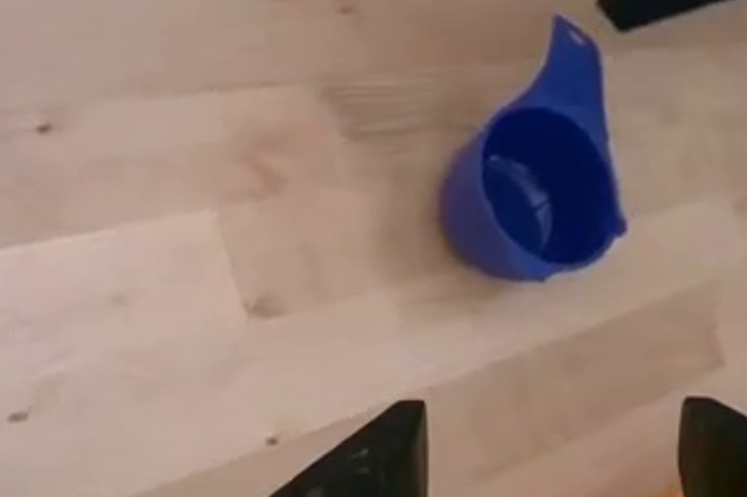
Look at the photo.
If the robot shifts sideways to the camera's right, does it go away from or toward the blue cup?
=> toward
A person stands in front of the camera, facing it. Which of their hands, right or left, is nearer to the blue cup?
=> left
